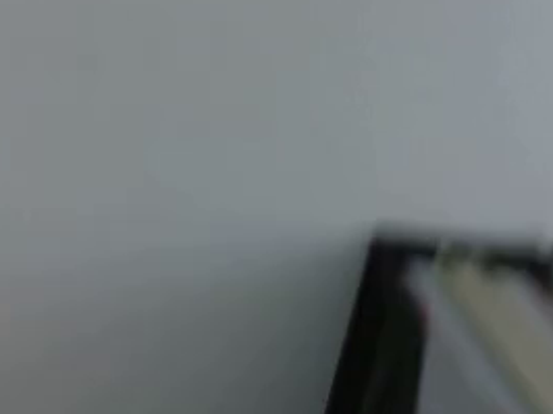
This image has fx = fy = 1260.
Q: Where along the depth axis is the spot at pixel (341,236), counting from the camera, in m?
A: ~0.636 m
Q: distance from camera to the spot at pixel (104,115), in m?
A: ~0.599 m
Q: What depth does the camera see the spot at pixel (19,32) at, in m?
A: ~0.579 m
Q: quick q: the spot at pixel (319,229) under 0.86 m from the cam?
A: Yes
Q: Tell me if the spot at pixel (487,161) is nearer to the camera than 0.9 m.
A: Yes
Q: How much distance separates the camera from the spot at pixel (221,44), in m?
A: ~0.588 m
